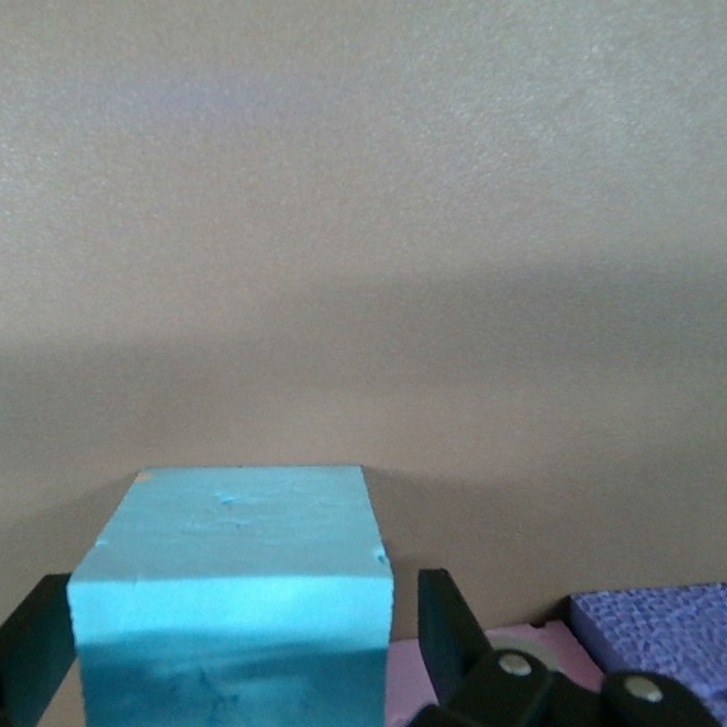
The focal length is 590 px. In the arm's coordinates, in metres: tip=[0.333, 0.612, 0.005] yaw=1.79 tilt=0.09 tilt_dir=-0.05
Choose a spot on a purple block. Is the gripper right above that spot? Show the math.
Purple block: at (697, 635)
Spot straight below the gripper: (249, 579)
Gap right in the image ≈ 0.121 m
Gap up in the image ≈ -0.012 m
Image right, in the arm's axes = (cos(yaw), sin(yaw)) = (cos(1.79), sin(1.79)) = (-0.217, 0.976)
Image up, in the arm's axes = (-sin(yaw), cos(yaw)) = (-0.976, -0.217)
Move = gap right * image right + gap up * image up = 0.121 * (-0.217, 0.976) + (-0.012) * (-0.976, -0.217) = (-0.015, 0.121) m
New position = tip + move = (0.333, 0.612) + (-0.015, 0.121) = (0.318, 0.733) m
Length of the move = sqrt((-0.015)^2 + 0.121^2) = 0.122 m
Lined up (within 0.02 m)? 0.122 >= 0.02, so no
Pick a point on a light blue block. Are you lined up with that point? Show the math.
Light blue block: at (232, 591)
Spot straight below the gripper: (249, 579)
Gap right in the image ≈ 0.001 m
Gap up in the image ≈ 0.028 m, ignoring height (the point only appears below the landing spot because of the viewpoint)
Image right, in the arm's axes = (cos(yaw), sin(yaw)) = (cos(1.79), sin(1.79)) = (-0.217, 0.976)
Image up, in the arm's axes = (-sin(yaw), cos(yaw)) = (-0.976, -0.217)
Move = gap right * image right + gap up * image up = 0.001 * (-0.217, 0.976) + 0.028 * (-0.976, -0.217) = (-0.028, -0.005) m
New position = tip + move = (0.333, 0.612) + (-0.028, -0.005) = (0.305, 0.607) m
Length of the move = sqrt((-0.028)^2 + (-0.005)^2) = 0.028 m
Lined up (within 0.02 m)? 0.028 >= 0.02, so no
